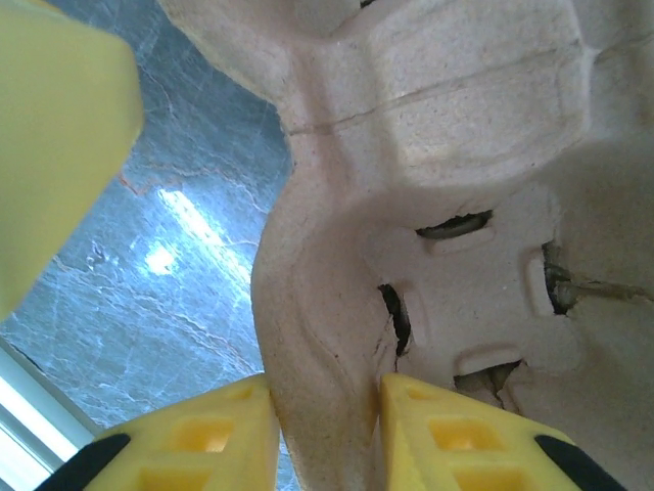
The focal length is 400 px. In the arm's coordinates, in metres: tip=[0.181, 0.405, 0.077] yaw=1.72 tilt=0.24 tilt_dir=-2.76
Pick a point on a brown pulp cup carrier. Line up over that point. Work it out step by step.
Brown pulp cup carrier: at (459, 132)
Going straight down, the gripper lands at: (332, 392)
Error right in the picture ≈ 0.022 m
Error up in the picture ≈ 0.057 m
Picture right, in the arm's axes = (cos(yaw), sin(yaw)) = (cos(1.72), sin(1.72)) = (-0.149, 0.989)
Picture up, in the arm's axes = (-sin(yaw), cos(yaw)) = (-0.989, -0.149)
Move = error right × picture right + error up × picture up = 0.022 × (-0.149, 0.989) + 0.057 × (-0.989, -0.149) = (-0.060, 0.013) m
Goal = tip + move = (0.181, 0.405) + (-0.060, 0.013) = (0.121, 0.418) m
Distance to move = √((-0.060)² + 0.013²) = 0.061 m
Lined up before moving (within 0.02 m)? 0.061 ≥ 0.02, so no
